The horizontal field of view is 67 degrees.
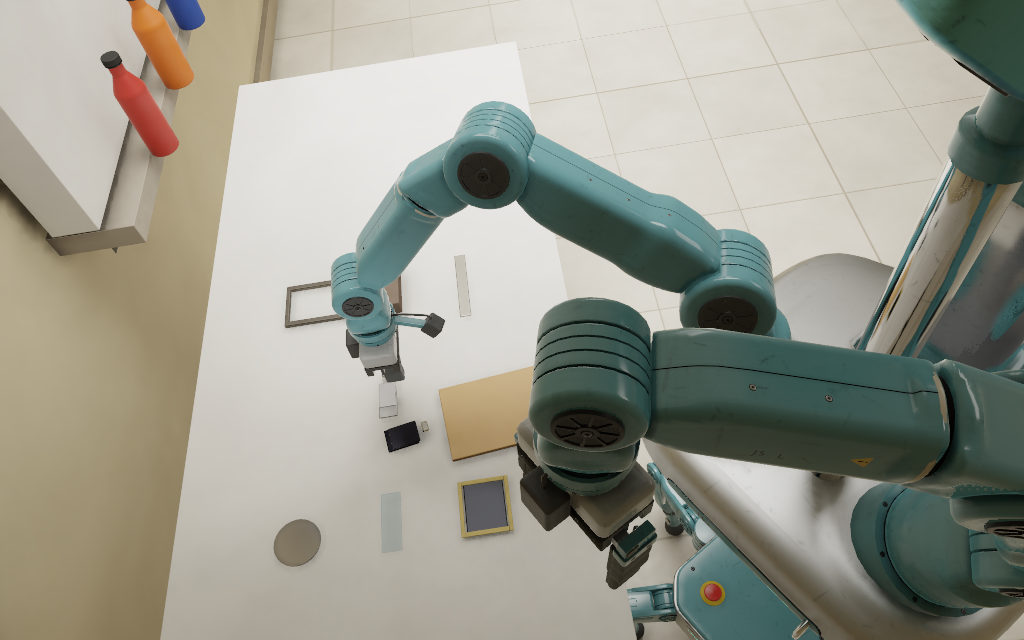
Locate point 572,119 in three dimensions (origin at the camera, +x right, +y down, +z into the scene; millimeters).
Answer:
(214, -711, 2739)

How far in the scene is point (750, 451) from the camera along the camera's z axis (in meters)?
0.434

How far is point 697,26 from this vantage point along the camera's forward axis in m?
2.973

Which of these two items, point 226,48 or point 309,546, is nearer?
point 309,546

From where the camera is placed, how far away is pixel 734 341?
16.93 inches

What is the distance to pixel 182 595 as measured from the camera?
110.6cm

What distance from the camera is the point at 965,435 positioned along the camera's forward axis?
40.8 centimetres

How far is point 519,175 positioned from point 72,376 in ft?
3.619

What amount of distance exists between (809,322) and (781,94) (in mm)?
1887

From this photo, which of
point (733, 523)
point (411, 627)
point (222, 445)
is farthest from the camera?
point (222, 445)

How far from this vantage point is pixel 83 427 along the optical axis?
1486 millimetres

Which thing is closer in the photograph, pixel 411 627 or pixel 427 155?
pixel 427 155

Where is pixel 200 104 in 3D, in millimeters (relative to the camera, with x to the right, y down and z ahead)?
(-946, -654, 2346)

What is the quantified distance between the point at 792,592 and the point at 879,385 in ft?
1.857

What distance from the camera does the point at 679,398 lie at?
0.414m

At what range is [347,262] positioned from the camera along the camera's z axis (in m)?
1.008

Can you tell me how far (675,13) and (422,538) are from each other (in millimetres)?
2565

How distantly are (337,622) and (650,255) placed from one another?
658 millimetres

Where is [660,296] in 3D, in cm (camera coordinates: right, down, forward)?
(43.4, -6.9, 225.6)

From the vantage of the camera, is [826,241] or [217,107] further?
[217,107]

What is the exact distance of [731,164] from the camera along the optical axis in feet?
8.311

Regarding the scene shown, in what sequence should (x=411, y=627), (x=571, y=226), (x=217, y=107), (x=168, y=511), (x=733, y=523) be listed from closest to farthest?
(x=571, y=226), (x=733, y=523), (x=411, y=627), (x=168, y=511), (x=217, y=107)

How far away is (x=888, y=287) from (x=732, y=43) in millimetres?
2486
